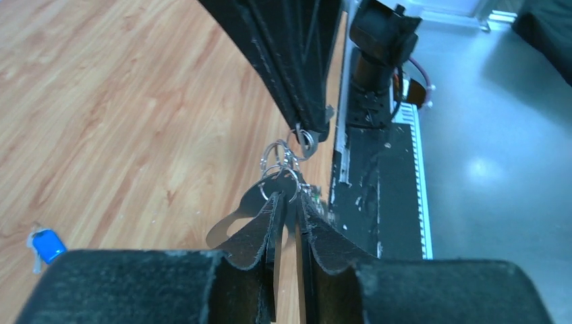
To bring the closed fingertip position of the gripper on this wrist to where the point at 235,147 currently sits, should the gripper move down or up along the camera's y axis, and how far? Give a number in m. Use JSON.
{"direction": "up", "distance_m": 0.043}

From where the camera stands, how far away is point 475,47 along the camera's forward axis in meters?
0.596

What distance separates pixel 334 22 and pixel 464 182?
35.0cm

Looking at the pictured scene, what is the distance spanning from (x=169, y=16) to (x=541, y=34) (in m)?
0.720

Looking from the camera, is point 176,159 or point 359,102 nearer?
point 176,159

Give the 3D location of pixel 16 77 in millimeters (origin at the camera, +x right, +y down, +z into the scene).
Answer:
(-452, -143, 474)

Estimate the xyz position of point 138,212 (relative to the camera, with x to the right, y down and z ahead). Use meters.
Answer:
(-0.191, 0.059, 0.362)

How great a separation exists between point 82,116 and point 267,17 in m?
0.438

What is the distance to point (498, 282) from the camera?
3.3 centimetres

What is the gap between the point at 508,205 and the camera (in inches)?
15.61

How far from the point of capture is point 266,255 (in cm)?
7.4

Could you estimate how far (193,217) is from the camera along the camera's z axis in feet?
1.194

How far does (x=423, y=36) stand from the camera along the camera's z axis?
610mm

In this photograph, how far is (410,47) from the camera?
0.405 m

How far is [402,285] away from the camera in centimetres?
3.3

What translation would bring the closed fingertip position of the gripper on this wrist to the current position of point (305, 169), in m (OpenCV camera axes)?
(0.022, -0.010, 0.263)

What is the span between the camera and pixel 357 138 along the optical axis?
44.6cm

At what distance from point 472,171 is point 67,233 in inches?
21.40

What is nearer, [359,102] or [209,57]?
[359,102]

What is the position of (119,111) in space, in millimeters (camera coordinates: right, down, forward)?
(-266, -82, 449)

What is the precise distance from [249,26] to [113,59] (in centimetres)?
50.0

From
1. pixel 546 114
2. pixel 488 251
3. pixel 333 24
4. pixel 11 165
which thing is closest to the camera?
pixel 333 24

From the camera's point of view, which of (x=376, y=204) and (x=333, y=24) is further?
(x=376, y=204)

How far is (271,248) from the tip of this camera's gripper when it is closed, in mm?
65

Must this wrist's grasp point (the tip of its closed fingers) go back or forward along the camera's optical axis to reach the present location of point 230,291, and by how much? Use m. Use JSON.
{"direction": "back", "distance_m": 0.114}

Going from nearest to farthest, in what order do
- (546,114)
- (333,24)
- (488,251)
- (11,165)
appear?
(333,24), (488,251), (11,165), (546,114)

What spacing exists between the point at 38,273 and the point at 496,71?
77.4 cm
